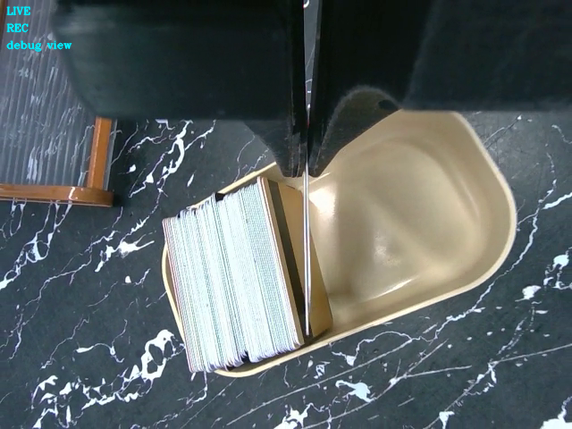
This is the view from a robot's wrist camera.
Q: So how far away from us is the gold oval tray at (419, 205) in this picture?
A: around 20.4 centimetres
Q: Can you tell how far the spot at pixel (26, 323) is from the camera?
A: around 31.5 centimetres
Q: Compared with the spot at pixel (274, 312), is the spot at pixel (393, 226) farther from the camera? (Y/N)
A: Y
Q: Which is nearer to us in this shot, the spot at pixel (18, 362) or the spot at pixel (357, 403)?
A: the spot at pixel (357, 403)
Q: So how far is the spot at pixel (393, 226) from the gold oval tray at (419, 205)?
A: around 1.9 centimetres
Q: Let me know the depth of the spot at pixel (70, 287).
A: around 30.0 centimetres
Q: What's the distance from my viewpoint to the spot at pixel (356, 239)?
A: around 21.5 centimetres
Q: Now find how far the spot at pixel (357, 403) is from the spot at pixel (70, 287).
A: around 25.1 centimetres
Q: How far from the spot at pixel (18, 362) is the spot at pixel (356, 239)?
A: around 32.3 centimetres
